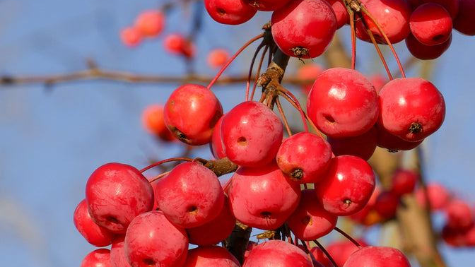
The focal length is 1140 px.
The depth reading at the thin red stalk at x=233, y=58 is 14 in.
